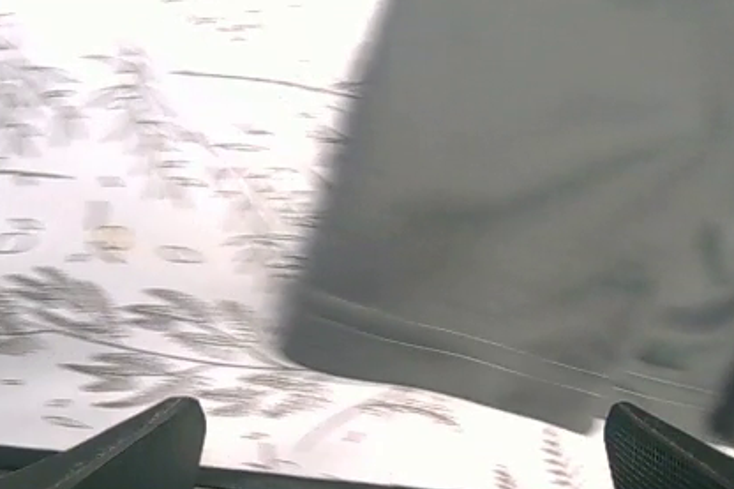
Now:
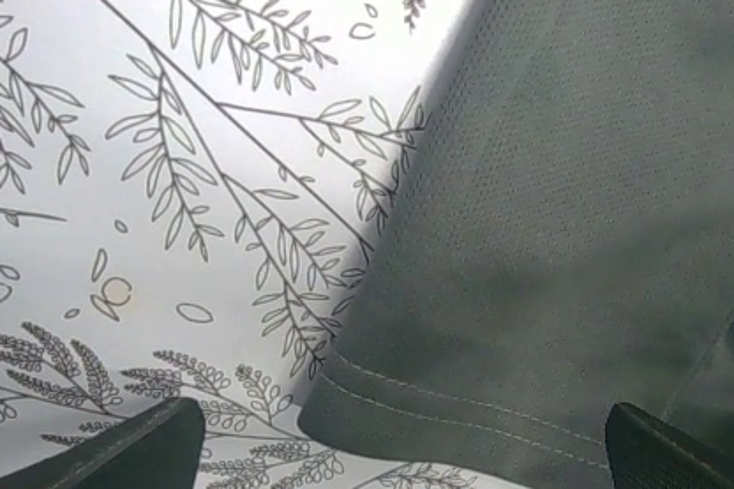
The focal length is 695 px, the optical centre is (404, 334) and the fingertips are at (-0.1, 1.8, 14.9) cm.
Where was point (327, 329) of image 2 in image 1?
[294, 265]
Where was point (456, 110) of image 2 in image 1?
[384, 58]
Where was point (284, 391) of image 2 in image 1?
[265, 322]
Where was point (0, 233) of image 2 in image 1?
[14, 192]
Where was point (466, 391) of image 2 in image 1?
[434, 319]
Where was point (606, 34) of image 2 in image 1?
out of view
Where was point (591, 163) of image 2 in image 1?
[523, 99]
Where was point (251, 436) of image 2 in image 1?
[241, 366]
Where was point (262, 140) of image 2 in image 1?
[219, 100]
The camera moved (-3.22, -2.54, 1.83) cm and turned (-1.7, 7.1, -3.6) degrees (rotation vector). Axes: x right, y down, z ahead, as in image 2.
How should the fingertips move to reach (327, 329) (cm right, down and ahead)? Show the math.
Same point in image 1: (294, 265)
Lens distortion: small
With the camera's turn undone = (294, 265) rotated by (1.7, -7.1, 3.6) degrees = (208, 232)
Shift in x = 208 - 327 = -119 px
Pixels from centre = 208 - 404 = -196 px
Depth = (focal length × move right - pixels from centre × move ahead) / shift = (695 × (-3.22) - (-196) × 1.83) / (-119) = (-2237.9 - (-358.68)) / (-119) = -1879.22 / (-119) = 15.8 cm
Right of the camera = (x - centre x) × depth / focal length = (327 - 404) × 15.8 / 695 = -1.8 cm
Down from the camera = (y - centre y) × depth / focal length = (329 - 334) × 15.8 / 695 = -0.1 cm
From the fingertips = (right, down, depth) - fingertips = (-1.8, -0.1, 15.8) - (-0.1, 1.8, 14.9) = (-1.7, -1.9, 0.9) cm
Is that point where the fingertips would close? no
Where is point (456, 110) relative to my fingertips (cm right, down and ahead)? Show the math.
Same point in image 1: (384, 58)
Lens distortion: small
With the camera's turn undone = (384, 58) rotated by (1.7, -7.1, 3.6) degrees = (315, 27)
Shift in x = 315 - 456 = -141 px
Pixels from centre = 315 - 404 = -89 px
Depth = (focal length × move right - pixels from centre × move ahead) / shift = (695 × (-3.22) - (-89) × 1.83) / (-141) = (-2237.9 - (-162.87)) / (-141) = -2075.03 / (-141) = 14.7 cm
Right of the camera = (x - centre x) × depth / focal length = (456 - 404) × 14.7 / 695 = 1.1 cm
Down from the camera = (y - centre y) × depth / focal length = (110 - 334) × 14.7 / 695 = -4.7 cm
From the fingertips = (right, down, depth) - fingertips = (1.1, -4.7, 14.7) - (-0.1, 1.8, 14.9) = (1.2, -6.5, -0.2) cm
Is that point where the fingertips would close? no
